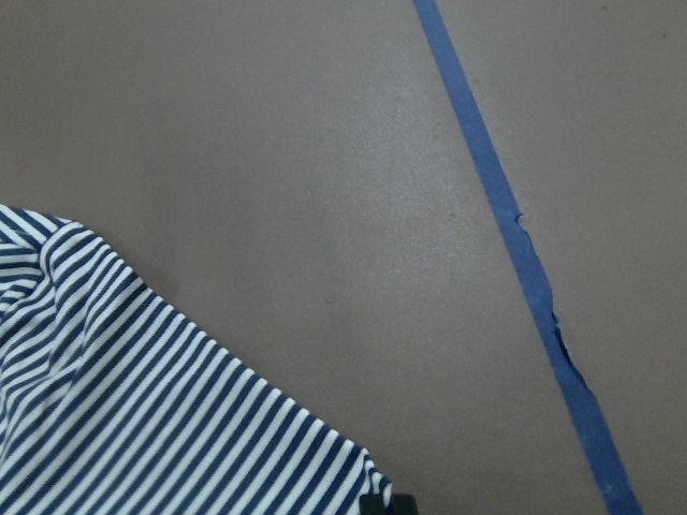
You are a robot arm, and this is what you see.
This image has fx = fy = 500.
Prompt: Please compute the straight-line distance between pixel (339, 308) and pixel (201, 58). Use cm.
Response: approx. 15.0 centimeters

Prompt: Say the depth of pixel (585, 86). Use cm.
Response: approx. 21.5 centimeters

Prompt: Estimate how far from the lens pixel (82, 193) is. Use cm.
Response: approx. 22.6 centimeters

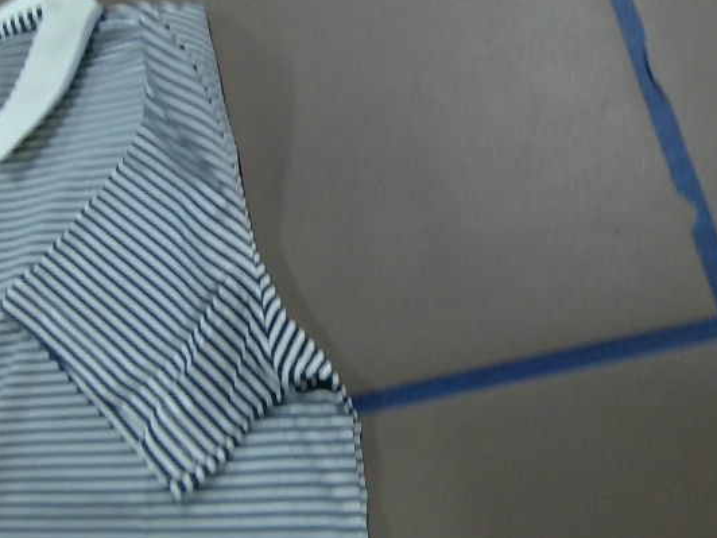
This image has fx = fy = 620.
Prompt: Please compute the straight-line distance between pixel (46, 184) and pixel (4, 138). Use cm.
Response: approx. 3.8 centimeters

Prompt: Say the depth of pixel (4, 138). Use cm.
Response: approx. 38.1 centimeters

Prompt: Estimate how far from the lens pixel (650, 108) is. Use cm.
Response: approx. 28.4 centimeters

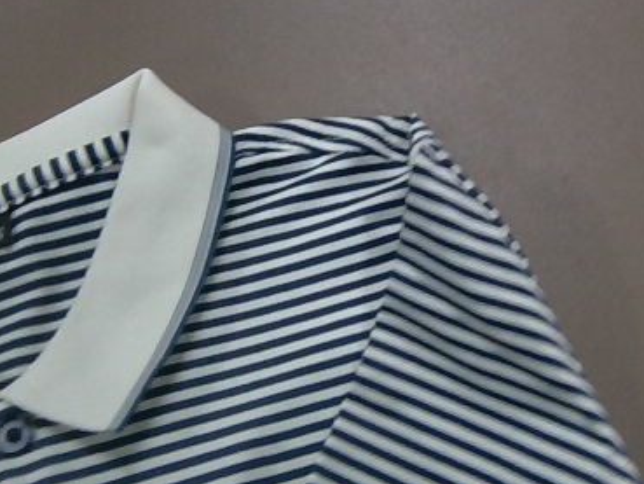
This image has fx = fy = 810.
Prompt: Please compute the straight-line distance between pixel (180, 98) and pixel (452, 98). Use cm.
Response: approx. 10.3 centimeters

Prompt: Say the depth of pixel (452, 98). Use cm.
Response: approx. 30.8 centimeters

Prompt: Estimate how far from the lens pixel (405, 84) is. Use cm.
Response: approx. 31.4 centimeters

